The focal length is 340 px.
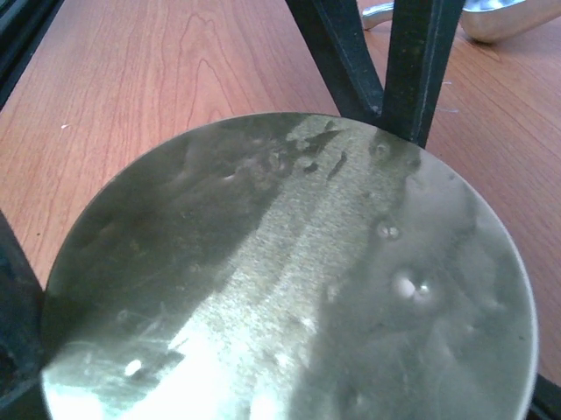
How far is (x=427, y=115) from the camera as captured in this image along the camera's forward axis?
0.253 feet

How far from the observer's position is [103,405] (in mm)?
45

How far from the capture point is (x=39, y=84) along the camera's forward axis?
222 mm

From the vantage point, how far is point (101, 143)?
0.183m

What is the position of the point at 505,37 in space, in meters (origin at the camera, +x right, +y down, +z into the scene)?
(0.158, -0.121, 0.239)

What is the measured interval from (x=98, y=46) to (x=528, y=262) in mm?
302

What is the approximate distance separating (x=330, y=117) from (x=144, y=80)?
18.5 cm

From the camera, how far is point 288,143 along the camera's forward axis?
78 mm

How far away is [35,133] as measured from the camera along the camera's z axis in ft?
0.618

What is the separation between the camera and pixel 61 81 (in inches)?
8.84

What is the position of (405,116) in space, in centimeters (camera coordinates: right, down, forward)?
(2.7, -2.0, 7.5)

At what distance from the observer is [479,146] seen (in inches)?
7.03

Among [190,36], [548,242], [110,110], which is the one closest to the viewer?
[548,242]

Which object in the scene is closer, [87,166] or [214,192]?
[214,192]

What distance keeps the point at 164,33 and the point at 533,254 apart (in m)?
0.285

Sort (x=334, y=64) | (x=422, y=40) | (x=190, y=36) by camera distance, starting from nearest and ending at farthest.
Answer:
(x=422, y=40) → (x=334, y=64) → (x=190, y=36)

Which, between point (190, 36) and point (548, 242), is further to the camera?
point (190, 36)

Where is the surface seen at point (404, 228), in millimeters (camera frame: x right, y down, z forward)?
(22, 4, 62)

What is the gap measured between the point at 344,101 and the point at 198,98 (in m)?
0.144

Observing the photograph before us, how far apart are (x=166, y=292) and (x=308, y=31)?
0.072 m

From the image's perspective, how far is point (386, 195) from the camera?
67mm

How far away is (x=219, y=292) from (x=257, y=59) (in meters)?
0.222

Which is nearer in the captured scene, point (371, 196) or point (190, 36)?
point (371, 196)
